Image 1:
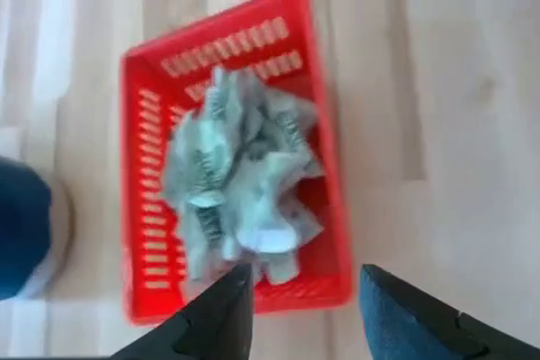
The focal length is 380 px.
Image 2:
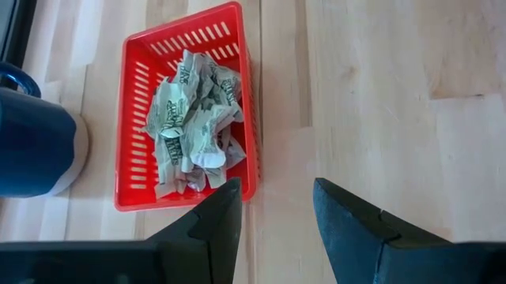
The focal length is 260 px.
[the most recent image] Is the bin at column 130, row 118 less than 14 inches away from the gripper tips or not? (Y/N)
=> Y.
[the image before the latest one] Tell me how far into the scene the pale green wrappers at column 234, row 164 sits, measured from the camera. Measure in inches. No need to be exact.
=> 8
